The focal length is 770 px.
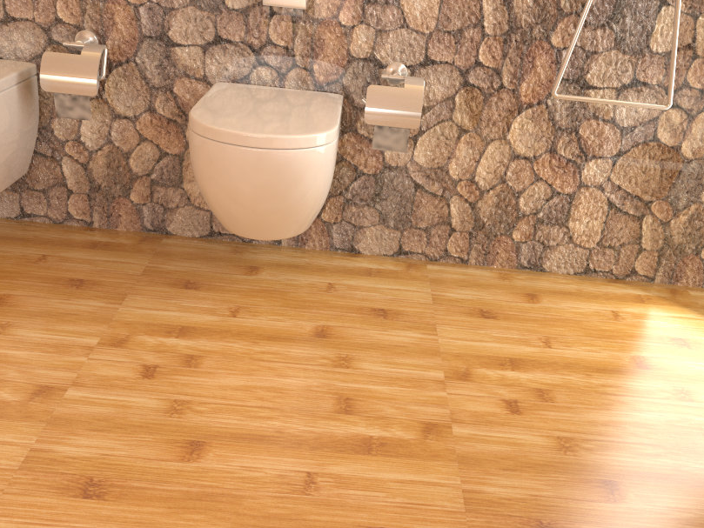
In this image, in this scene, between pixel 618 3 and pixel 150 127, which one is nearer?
pixel 618 3

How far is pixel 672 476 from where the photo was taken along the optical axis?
160 cm

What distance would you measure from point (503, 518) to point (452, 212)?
1.12 metres

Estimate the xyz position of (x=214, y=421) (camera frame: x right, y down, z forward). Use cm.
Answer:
(-29, 33, 161)

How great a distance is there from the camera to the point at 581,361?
1.99m

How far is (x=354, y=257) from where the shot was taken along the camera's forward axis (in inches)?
95.7

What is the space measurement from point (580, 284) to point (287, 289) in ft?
3.05

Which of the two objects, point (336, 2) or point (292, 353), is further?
point (336, 2)

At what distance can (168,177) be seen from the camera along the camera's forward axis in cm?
234

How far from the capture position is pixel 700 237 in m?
2.38

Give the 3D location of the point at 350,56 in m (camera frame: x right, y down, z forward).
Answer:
(-0.01, -0.59, 2.17)

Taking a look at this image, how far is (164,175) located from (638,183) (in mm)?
1425

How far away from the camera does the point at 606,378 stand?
6.30 feet

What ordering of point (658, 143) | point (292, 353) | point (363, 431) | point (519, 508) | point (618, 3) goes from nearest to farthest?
point (519, 508) < point (363, 431) < point (292, 353) < point (618, 3) < point (658, 143)

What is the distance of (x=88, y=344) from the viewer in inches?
71.9

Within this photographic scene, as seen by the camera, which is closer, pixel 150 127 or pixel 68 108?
pixel 68 108

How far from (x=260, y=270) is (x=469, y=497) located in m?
1.04

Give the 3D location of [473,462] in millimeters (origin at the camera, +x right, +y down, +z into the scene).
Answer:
(248, 404, 1576)

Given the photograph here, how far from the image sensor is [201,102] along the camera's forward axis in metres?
1.97

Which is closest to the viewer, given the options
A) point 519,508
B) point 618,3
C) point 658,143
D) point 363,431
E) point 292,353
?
point 519,508

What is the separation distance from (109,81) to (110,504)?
4.29 ft

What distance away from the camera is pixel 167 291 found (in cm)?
211

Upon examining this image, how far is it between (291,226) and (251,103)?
336 mm
